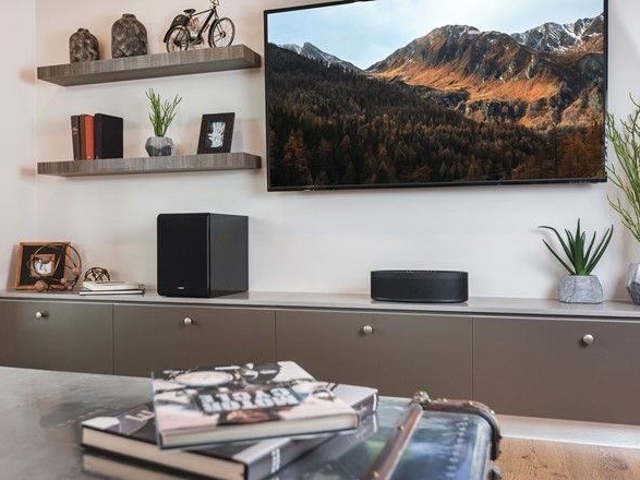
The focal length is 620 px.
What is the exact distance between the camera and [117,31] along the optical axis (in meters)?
2.95

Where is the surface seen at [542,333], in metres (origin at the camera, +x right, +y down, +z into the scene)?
(0.77, 0.32, 2.14)

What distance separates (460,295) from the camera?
91.1 inches

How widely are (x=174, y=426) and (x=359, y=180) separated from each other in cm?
207

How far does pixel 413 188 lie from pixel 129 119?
1465 millimetres

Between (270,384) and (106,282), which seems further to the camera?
(106,282)

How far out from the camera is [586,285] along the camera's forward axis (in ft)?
7.48

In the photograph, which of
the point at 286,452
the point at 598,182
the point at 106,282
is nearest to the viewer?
the point at 286,452

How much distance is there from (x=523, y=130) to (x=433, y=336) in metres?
0.89

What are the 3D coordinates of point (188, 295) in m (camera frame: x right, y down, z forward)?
(-0.55, 0.23, 2.57)

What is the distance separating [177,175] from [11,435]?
87.9 inches

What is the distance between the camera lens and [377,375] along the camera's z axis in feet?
7.58

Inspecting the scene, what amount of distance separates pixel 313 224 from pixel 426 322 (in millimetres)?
764

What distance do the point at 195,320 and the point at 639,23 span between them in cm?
209

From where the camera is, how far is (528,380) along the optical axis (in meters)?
2.16

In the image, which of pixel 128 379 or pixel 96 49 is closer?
pixel 128 379

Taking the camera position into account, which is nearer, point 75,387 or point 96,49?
point 75,387

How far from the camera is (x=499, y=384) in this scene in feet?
7.15

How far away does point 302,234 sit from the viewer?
2.79 m

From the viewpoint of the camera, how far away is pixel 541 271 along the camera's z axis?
2488 mm

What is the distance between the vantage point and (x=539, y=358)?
214cm

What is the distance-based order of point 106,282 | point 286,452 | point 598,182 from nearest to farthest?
point 286,452
point 598,182
point 106,282

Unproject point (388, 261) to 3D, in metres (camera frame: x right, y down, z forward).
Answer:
(0.30, 0.09, 2.67)
